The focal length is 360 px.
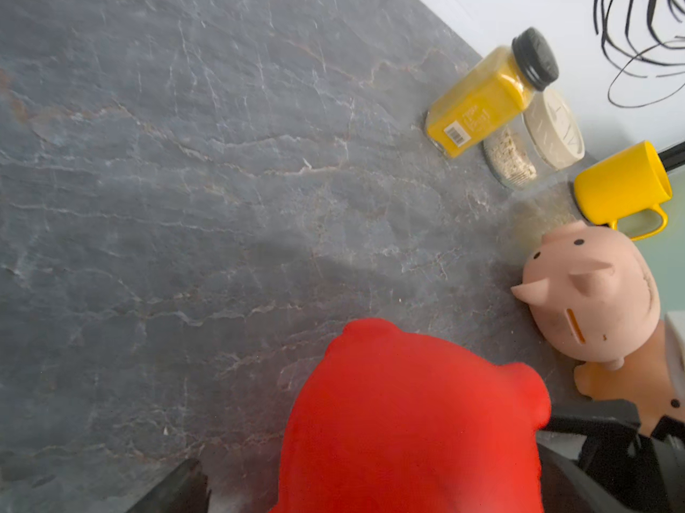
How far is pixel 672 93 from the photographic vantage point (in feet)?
1.804

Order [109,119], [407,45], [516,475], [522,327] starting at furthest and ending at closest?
1. [407,45]
2. [522,327]
3. [109,119]
4. [516,475]

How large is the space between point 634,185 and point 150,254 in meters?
0.553

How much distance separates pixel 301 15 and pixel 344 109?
0.246 feet

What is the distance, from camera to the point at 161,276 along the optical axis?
0.173 m

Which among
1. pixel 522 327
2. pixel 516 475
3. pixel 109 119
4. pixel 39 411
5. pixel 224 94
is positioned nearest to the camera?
pixel 516 475

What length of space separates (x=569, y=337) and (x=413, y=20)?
337 millimetres

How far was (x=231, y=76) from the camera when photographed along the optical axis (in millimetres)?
228

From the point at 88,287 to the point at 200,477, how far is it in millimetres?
102

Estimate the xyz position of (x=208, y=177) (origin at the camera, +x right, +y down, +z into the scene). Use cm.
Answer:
(-7.0, -3.9, 20.0)

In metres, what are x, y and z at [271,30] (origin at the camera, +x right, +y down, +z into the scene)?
(-0.049, -0.148, 0.259)

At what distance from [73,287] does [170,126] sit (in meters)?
0.088

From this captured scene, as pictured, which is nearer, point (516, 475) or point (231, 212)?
point (516, 475)

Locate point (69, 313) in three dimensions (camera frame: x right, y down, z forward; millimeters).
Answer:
(-106, 21, 151)

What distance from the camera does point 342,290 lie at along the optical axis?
0.227 metres

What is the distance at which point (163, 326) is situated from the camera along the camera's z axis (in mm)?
167

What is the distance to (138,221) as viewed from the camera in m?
0.175

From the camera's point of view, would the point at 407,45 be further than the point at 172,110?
Yes

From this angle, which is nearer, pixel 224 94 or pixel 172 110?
pixel 172 110

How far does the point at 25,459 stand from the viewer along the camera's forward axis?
13.2 centimetres

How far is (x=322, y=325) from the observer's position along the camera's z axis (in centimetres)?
21.1

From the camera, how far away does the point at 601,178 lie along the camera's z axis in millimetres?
475

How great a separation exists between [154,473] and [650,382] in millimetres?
370
